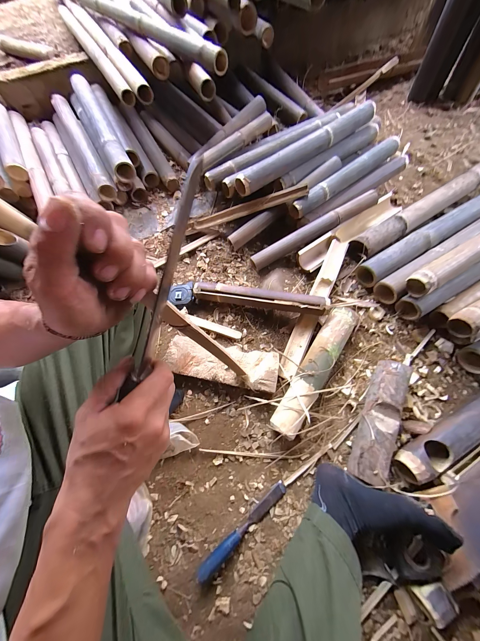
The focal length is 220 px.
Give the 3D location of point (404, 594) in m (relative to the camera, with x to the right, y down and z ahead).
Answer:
(0.310, 0.513, 0.415)

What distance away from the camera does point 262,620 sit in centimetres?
32.3

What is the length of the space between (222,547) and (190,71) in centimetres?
132.1

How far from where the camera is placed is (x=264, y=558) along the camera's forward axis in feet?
1.478

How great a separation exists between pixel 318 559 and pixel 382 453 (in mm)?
227

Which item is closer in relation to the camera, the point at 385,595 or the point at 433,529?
the point at 433,529

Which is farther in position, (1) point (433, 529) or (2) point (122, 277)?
(1) point (433, 529)

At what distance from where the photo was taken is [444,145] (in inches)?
38.35

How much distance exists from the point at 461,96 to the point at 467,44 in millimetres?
176

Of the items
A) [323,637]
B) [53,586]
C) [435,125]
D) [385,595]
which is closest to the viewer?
[53,586]

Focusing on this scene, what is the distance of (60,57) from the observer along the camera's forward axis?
88.1 cm

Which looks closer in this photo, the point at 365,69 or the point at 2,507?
the point at 2,507

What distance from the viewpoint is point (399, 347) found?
24.37 inches

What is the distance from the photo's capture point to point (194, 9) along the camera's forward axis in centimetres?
85.6

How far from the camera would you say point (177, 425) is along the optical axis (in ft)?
1.748

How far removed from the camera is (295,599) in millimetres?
332

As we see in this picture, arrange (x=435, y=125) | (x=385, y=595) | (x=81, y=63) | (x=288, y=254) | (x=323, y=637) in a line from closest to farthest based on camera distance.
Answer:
(x=323, y=637), (x=385, y=595), (x=288, y=254), (x=81, y=63), (x=435, y=125)

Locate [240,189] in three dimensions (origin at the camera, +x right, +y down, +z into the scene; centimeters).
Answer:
(0.1, -42.0, 70.9)

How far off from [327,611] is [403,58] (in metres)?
2.028

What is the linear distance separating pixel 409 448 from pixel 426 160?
44.85 inches

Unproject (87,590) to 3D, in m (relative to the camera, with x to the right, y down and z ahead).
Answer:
(-0.116, 0.205, 0.168)

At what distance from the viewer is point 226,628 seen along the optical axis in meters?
0.414

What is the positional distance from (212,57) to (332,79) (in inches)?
32.29
